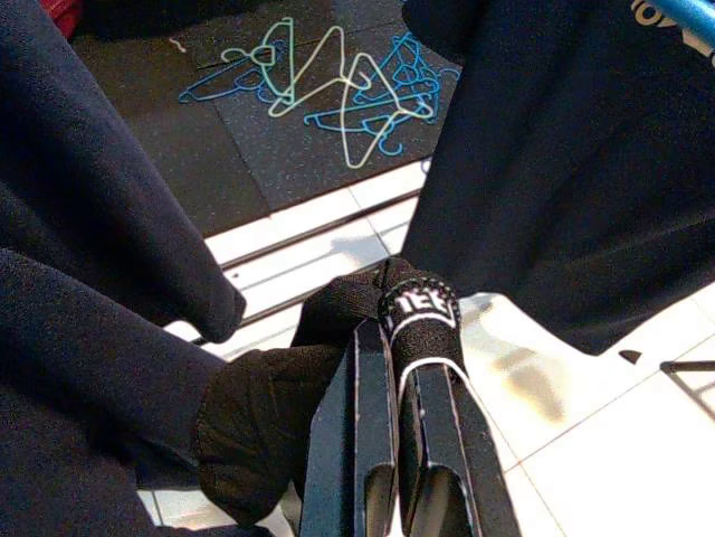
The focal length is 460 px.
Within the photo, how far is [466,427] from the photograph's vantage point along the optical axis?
0.08m

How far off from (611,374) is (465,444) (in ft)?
3.18

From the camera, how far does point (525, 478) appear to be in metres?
0.79

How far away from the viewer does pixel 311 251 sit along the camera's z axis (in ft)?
3.11

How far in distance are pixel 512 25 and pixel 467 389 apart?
403 mm

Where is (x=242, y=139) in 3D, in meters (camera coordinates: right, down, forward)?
(-0.278, -0.301, 1.068)

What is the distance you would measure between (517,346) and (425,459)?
895 millimetres

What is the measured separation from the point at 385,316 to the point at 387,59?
1.28 m

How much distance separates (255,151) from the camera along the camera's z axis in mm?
1053

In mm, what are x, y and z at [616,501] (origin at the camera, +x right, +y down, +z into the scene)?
(442, 405, 786)

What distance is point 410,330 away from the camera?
9.6cm

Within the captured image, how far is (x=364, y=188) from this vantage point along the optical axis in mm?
1041

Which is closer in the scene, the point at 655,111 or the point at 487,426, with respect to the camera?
the point at 487,426

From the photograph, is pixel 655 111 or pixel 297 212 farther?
pixel 297 212

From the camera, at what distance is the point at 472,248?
65.1cm

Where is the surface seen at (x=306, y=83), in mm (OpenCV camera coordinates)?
(-141, -475, 1172)

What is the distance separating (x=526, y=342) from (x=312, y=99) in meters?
0.77

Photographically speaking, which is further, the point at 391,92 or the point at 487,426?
the point at 391,92

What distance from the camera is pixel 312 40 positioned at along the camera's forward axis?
4.112ft

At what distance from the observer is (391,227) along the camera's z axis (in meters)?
1.01

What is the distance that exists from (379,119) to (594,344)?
0.72m

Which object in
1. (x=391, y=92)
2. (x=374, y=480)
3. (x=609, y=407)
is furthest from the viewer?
(x=391, y=92)

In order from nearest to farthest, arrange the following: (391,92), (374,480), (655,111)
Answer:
(374,480) → (655,111) → (391,92)
